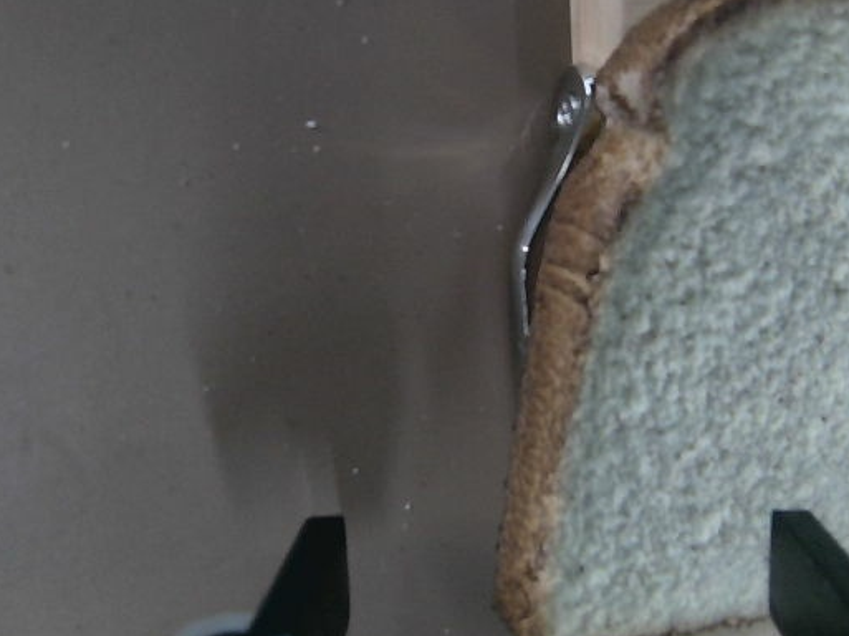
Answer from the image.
Operator: How much should the claw move across and up or down to aim at the bread located at x=770, y=274?
Robot: Right: 1.6 in, then up: 2.2 in.
